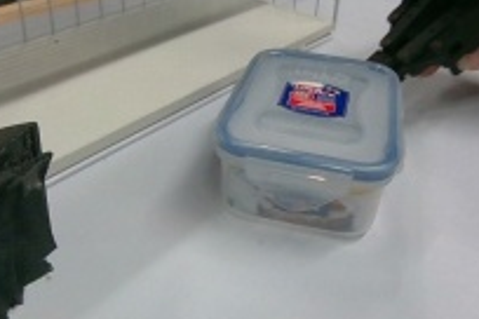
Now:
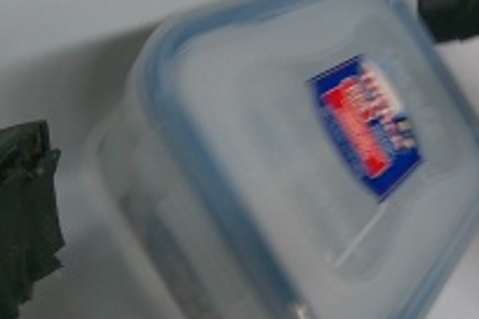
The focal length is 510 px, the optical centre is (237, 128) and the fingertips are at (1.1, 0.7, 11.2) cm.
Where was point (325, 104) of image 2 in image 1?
[291, 106]
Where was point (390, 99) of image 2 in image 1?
[315, 85]
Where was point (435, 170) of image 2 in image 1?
[358, 91]
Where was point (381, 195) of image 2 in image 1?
[342, 115]
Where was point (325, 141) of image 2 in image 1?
[303, 115]
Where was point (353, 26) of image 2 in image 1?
[275, 75]
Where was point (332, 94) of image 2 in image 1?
[291, 101]
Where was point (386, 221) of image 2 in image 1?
[352, 120]
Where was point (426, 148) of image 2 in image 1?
[347, 88]
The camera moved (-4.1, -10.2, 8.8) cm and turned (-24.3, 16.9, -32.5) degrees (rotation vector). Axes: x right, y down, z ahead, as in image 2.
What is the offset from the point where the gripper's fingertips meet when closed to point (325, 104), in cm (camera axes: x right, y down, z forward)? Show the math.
Match in image 1: (291, 106)
Lens distortion: small
With the camera's turn undone = (291, 106) rotated by (24.3, -16.9, 32.5) degrees = (213, -126)
Disparity in y = -126 − 104 = -230 px
Pixels from centre = -126 − 128 = -254 px
Depth = (focal length × move down − pixels from centre × move ahead) / disparity = (510 × (-10.2) − (-254) × 8.8) / (-230) = (-5202 − (-2235.2)) / (-230) = -2966.8 / (-230) = 12.9 cm
Right of the camera = (x − centre x) × depth / focal length = (325 − 237) × 12.9 / 510 = 2.2 cm
Down from the camera = (y − centre y) × depth / focal length = (104 − 128) × 12.9 / 510 = -0.6 cm
Offset = (right, down, depth) − fingertips = (2.2, -0.6, 12.9) − (1.1, 0.7, 11.2) = (1.1, -1.3, 1.7) cm
Between the fingers? no
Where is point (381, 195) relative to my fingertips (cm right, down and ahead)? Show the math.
Match in image 1: (342, 115)
Lens distortion: small
With the camera's turn undone = (342, 115) rotated by (24.3, -16.9, 32.5) degrees = (252, -82)
Disparity in y = -82 − 195 = -277 px
Pixels from centre = -82 − 128 = -210 px
Depth = (focal length × move down − pixels from centre × move ahead) / disparity = (510 × (-10.2) − (-210) × 8.8) / (-277) = (-5202 − (-1848)) / (-277) = -3354 / (-277) = 12.1 cm
Right of the camera = (x − centre x) × depth / focal length = (381 − 237) × 12.1 / 510 = 3.4 cm
Down from the camera = (y − centre y) × depth / focal length = (195 − 128) × 12.1 / 510 = 1.6 cm
Offset = (right, down, depth) − fingertips = (3.4, 1.6, 12.1) − (1.1, 0.7, 11.2) = (2.3, 0.9, 0.9) cm
Between the fingers? maybe
